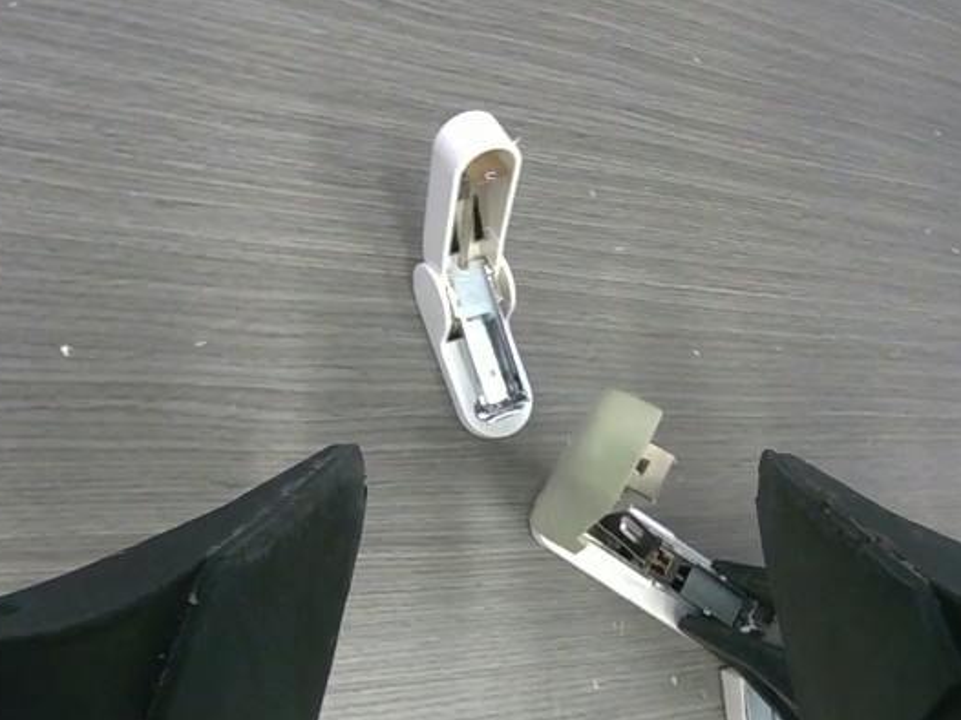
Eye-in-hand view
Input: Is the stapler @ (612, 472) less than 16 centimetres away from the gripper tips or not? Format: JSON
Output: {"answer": true}
